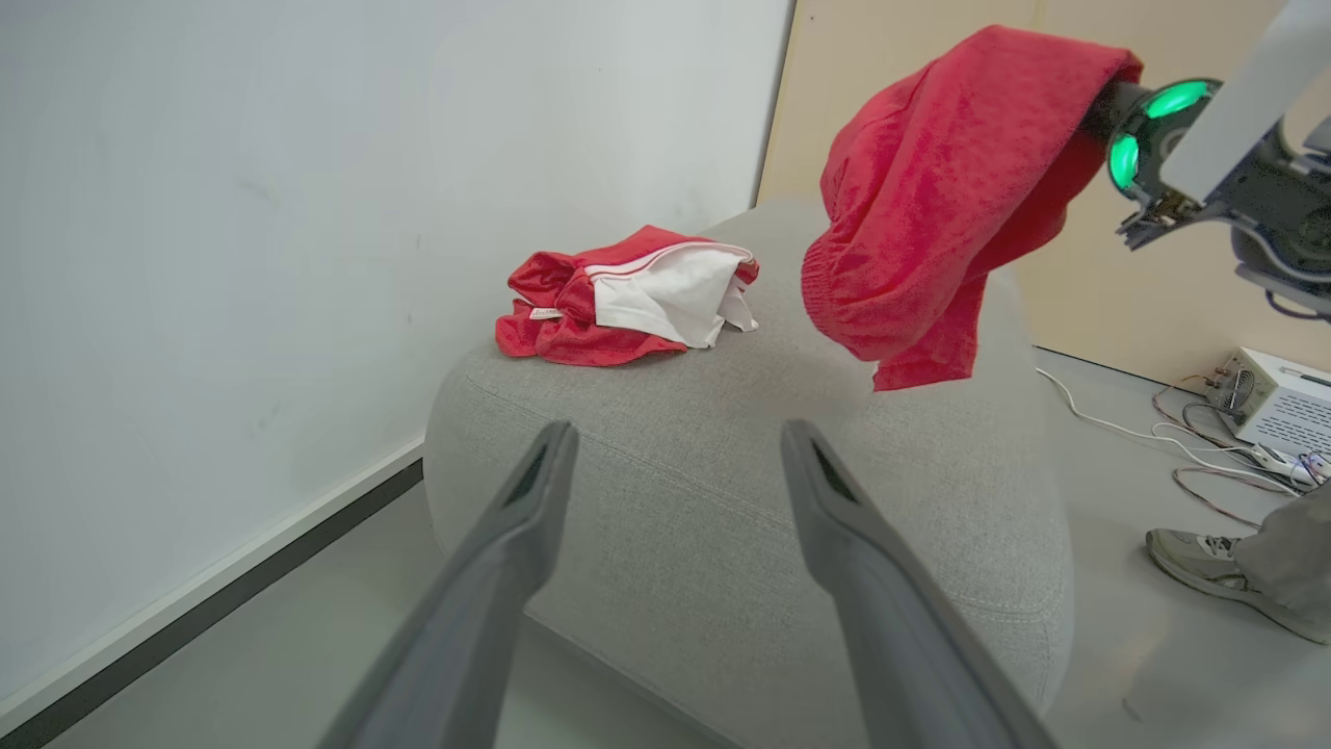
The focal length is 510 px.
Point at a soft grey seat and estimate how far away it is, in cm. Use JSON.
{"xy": [681, 594], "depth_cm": 37.0}
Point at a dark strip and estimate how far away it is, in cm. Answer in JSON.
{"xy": [265, 573], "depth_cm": 57.8}
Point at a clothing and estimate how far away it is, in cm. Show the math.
Position in the image: (626, 300)
Edge pixels: (497, 321), (757, 271)
Size in the image = sqrt((757 - 497)^2 + (321 - 271)^2) = 265 px
True size ≈ 24.6 cm
Distance = focal length * true size / size in the image = 510 * 24.6 / 265 = 47.3 cm
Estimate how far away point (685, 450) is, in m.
0.381
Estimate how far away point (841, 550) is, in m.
0.075
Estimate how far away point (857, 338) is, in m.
0.257
